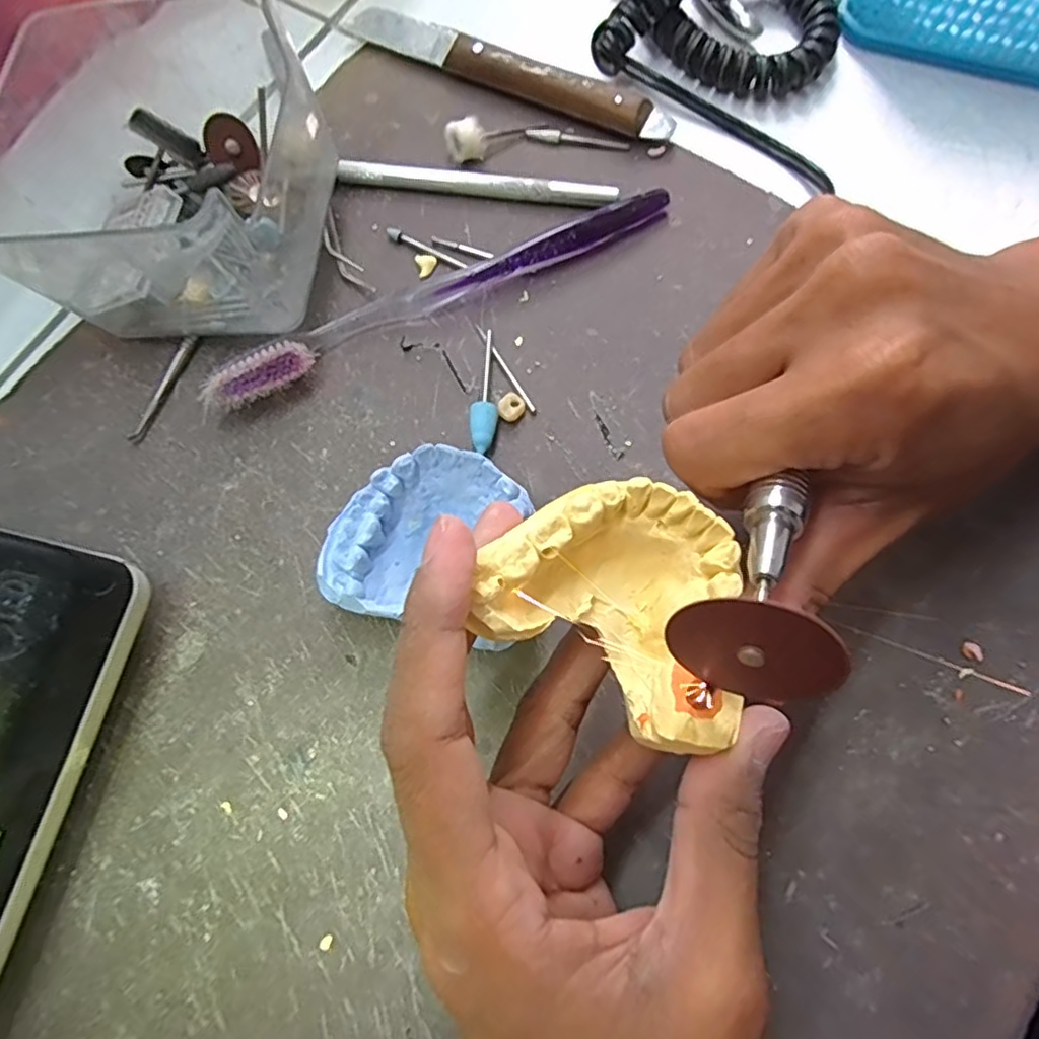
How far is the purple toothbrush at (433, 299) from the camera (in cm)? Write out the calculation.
Edge pixels: (199, 399), (667, 191)
Physical size parallel to the image plane ≈ 19.4 cm
Size in pixels = √((667 - 199)² + (399 - 191)²) = 512 px
Focal length ≈ 640 px
Depth = focal length · physical size / size in pixels = 640 · 19.4 / 512 = 24.2 cm
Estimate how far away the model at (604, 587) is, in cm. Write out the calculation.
Edge pixels: (647, 477), (647, 747)
Physical size parallel to the image plane ≈ 6.3 cm
Size in pixels = 747 - 477 = 270 px
Depth = focal length · physical size / size in pixels = 640 · 6.3 / 270 = 14.9 cm
